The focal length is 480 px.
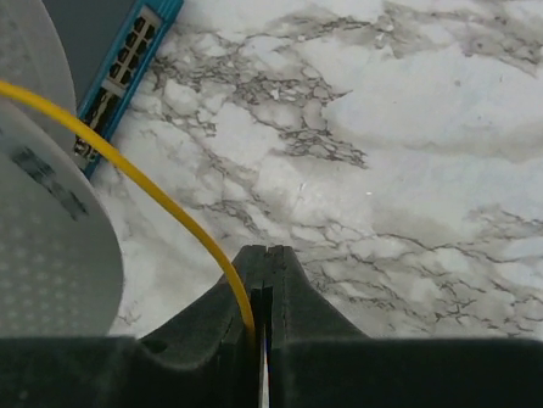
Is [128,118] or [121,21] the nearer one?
[121,21]

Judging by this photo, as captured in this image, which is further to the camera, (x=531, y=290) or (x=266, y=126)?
(x=266, y=126)

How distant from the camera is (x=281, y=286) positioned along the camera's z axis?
4.16 inches

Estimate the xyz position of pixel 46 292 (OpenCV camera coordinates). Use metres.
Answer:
(-0.049, 0.019, 0.106)

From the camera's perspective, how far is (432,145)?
312 mm

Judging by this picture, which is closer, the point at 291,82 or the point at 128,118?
the point at 291,82

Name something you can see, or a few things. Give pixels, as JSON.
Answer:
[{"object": "thin yellow cable", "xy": [139, 174]}]

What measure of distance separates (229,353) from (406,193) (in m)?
0.262

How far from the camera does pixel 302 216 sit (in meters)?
0.337

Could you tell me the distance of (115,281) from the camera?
117 mm

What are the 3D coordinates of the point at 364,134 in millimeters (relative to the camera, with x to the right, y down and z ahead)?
(65, -48, 330)

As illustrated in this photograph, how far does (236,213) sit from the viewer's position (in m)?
0.356

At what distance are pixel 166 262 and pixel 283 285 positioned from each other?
0.279 m

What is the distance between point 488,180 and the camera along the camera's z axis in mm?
295

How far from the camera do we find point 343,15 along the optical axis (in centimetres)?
35.1

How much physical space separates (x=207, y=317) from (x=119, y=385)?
54 millimetres

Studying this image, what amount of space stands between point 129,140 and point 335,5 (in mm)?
199

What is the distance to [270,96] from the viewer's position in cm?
36.2
